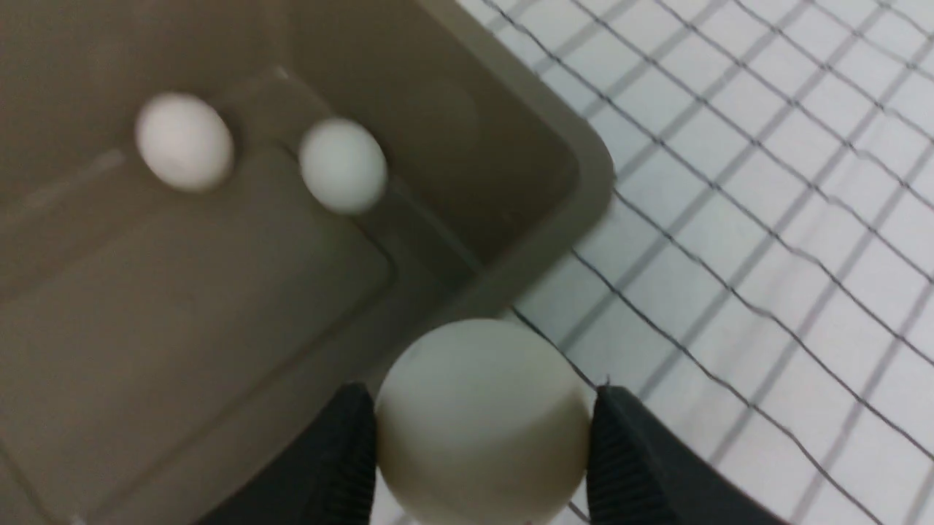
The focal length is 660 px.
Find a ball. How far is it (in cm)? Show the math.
Location: (341, 159)
Opposite edges: (312, 127), (373, 204)
Size in pixels = √((373 − 312)² + (204 − 127)²) = 98 px
Real size ≈ 4.7 cm
Distance from the camera = focal length × real size / size in pixels = 660 × 4.7 / 98 = 31.7 cm
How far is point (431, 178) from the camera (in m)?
0.324
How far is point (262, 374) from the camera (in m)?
0.288
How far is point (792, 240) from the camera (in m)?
0.366
